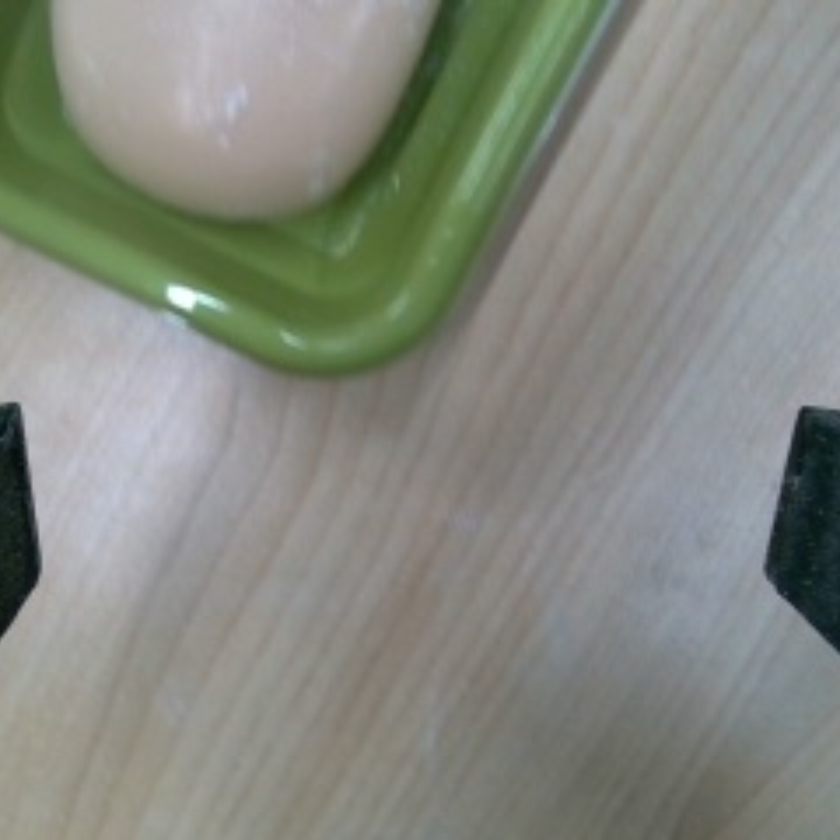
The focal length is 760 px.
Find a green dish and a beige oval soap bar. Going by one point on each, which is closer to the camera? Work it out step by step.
Green dish: at (320, 288), depth ≈ 12.4 cm
Beige oval soap bar: at (232, 96), depth ≈ 10.3 cm
Comparison: 10.3 < 12.4
Answer: beige oval soap bar
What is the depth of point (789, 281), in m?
0.14
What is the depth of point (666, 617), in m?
0.16
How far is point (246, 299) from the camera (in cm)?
11.1
